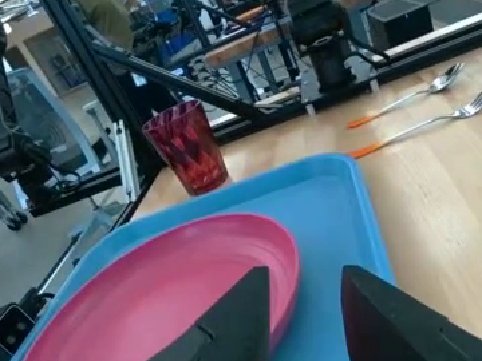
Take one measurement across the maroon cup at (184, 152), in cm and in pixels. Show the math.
Real span: about 7.2 cm
Edges: (167, 161), (212, 138)
Span in the image = sqrt((212 - 167)^2 + (161 - 138)^2) = 51 px
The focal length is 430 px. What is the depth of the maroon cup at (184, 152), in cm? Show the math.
Depth = focal length * real span / span in the image = 430 * 7.2 / 51 = 60.7 cm
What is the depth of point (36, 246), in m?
3.347
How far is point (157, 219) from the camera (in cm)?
55.0
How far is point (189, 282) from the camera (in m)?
0.419
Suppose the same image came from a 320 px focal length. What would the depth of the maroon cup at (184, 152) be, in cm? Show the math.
Depth = focal length * real span / span in the image = 320 * 7.2 / 51 = 45.2 cm
